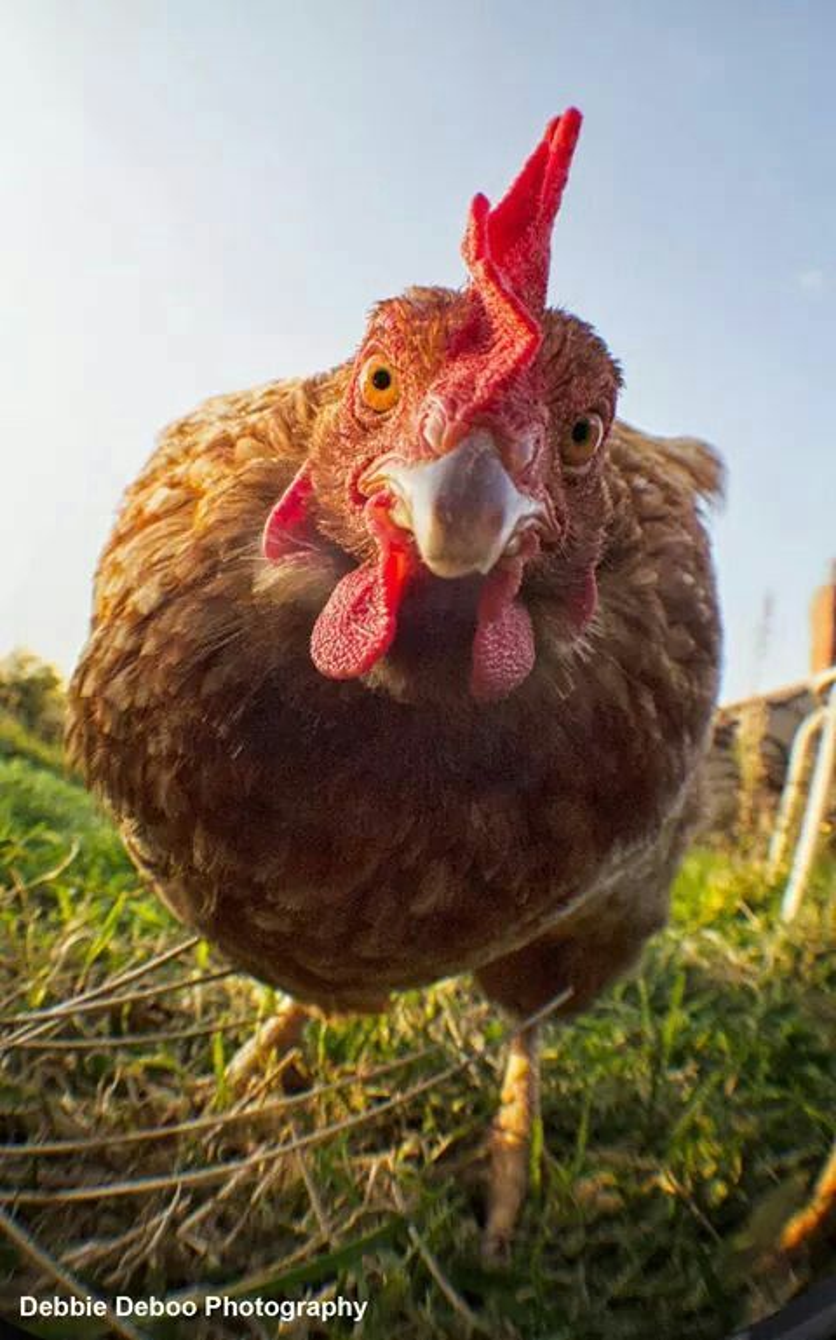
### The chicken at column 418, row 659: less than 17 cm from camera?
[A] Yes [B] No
[B] No

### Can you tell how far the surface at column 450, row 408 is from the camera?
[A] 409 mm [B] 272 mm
[B] 272 mm

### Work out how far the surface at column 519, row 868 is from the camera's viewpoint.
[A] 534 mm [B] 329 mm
[B] 329 mm

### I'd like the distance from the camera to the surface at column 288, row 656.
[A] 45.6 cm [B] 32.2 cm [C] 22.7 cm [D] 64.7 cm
[B] 32.2 cm

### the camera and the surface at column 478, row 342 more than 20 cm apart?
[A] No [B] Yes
[B] Yes

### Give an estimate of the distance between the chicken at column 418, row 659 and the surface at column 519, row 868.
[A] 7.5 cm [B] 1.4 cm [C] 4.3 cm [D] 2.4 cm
[A] 7.5 cm

